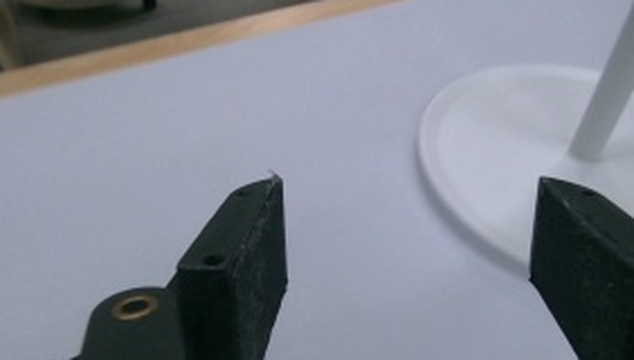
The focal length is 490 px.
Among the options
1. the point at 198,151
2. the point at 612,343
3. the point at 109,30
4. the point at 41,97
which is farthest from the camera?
the point at 109,30

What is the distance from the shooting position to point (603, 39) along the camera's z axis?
41.0cm

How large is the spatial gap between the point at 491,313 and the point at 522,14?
333 millimetres

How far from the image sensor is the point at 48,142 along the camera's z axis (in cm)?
32.4

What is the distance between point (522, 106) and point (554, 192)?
0.259 meters

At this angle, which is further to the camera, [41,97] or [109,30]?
[109,30]

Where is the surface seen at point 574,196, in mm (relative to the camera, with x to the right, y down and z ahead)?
(48, 3, 88)

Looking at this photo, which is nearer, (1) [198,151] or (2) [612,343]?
(2) [612,343]

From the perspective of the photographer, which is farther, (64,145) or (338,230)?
(64,145)

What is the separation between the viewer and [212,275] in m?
0.070

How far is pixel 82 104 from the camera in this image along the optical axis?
353 mm

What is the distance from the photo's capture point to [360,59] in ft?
1.277

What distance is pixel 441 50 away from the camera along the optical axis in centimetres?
39.8

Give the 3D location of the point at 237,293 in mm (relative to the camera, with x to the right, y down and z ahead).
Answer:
(-11, 17, 72)

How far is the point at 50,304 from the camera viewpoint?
237 mm

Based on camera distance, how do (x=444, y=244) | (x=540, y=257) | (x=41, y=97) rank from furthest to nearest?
(x=41, y=97)
(x=444, y=244)
(x=540, y=257)

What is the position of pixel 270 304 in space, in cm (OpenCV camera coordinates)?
(-0.8, 2.3, 9.0)

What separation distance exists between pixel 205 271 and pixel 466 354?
0.571ft

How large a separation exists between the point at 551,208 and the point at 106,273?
221 mm

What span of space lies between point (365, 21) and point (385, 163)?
0.189 meters

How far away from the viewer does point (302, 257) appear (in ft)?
0.822

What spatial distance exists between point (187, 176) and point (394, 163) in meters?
0.125

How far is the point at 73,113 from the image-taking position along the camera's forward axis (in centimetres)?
34.6
